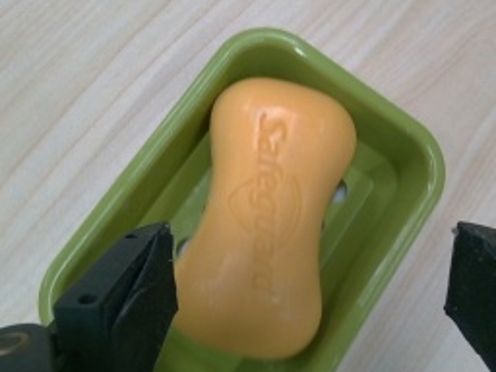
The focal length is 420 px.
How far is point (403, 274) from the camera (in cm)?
17.7
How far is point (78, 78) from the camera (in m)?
0.17
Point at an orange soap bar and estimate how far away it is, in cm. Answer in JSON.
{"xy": [272, 217], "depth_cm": 12.9}
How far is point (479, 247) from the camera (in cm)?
8.9
